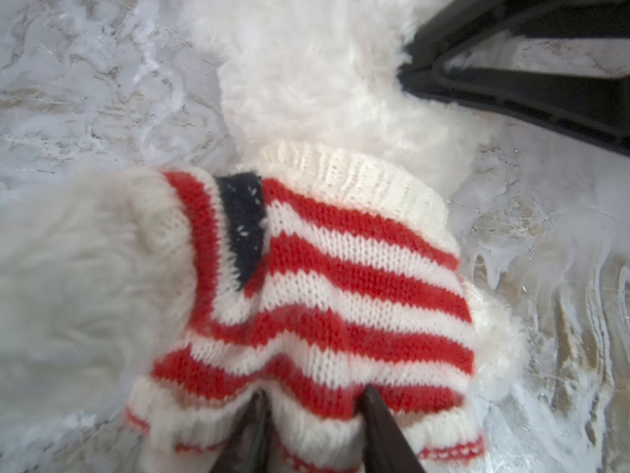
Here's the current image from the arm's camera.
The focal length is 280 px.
[INFO] the spot at pixel (533, 199) depth: 201 mm
[INFO] the spot at pixel (8, 46) camera depth: 243 mm
[INFO] dist the spot at pixel (8, 46) to the spot at pixel (524, 449): 454 mm
[INFO] the spot at pixel (252, 299) distance from viewpoint: 76 mm
[INFO] closer one (the spot at pixel (524, 449), the spot at pixel (30, 70)): the spot at pixel (524, 449)
[INFO] d(the spot at pixel (551, 88), the spot at pixel (533, 199)): 148 mm
